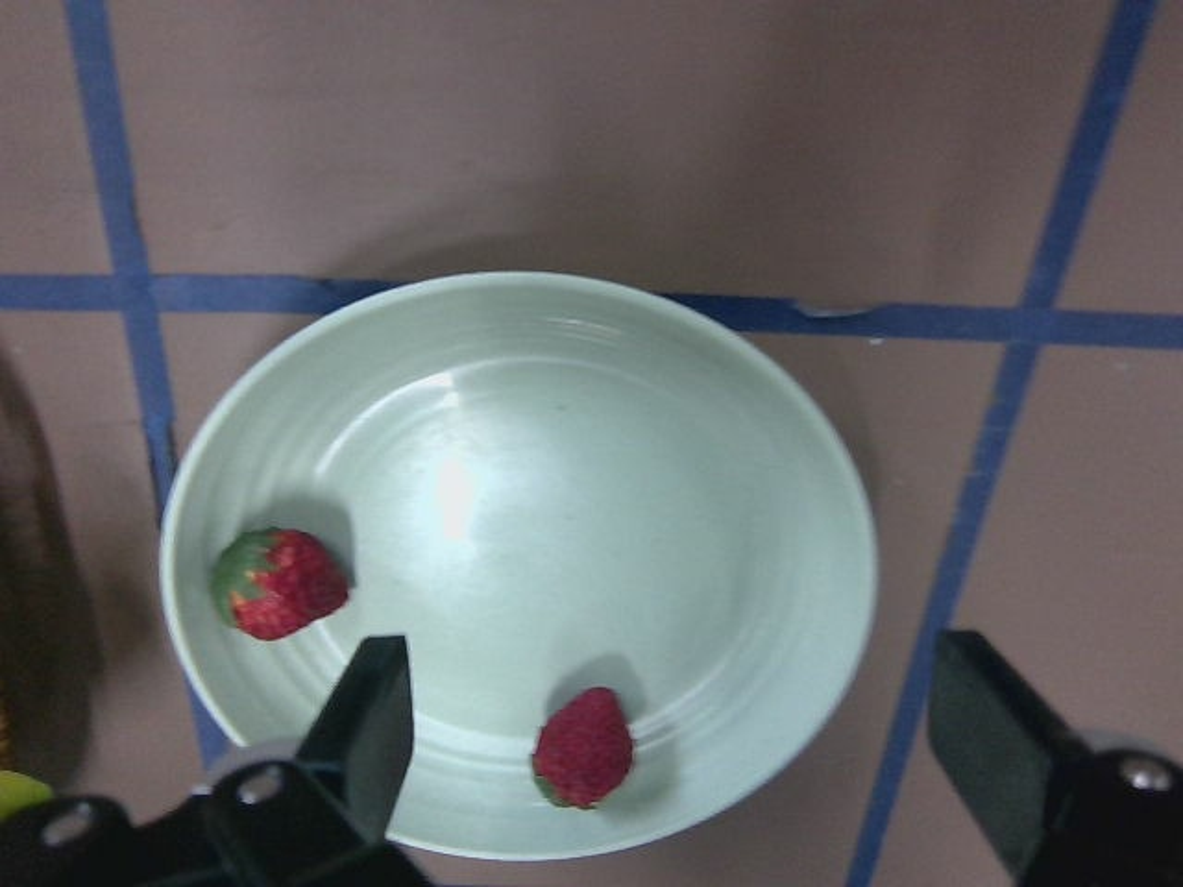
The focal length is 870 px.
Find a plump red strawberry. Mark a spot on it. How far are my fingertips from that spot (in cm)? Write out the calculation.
Where the fingertips would meet: at (668, 650), depth ~ 15.9 cm
Plump red strawberry: at (278, 581), depth ~ 23.3 cm
Ahead = object depth - fingertip depth = 23.3 - 15.9 = 7.4 cm
Right of the fingertips ~ -10.0 cm
Down from the fingertips ~ -0.1 cm
Distance = sqrt(ahead**2 + right**2 + down**2) = sqrt(7.4**2 + (-10.0)**2 + (-0.1)**2) = 12.4 cm
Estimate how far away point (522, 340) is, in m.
0.220
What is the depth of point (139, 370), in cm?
23.6
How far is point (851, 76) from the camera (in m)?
0.203
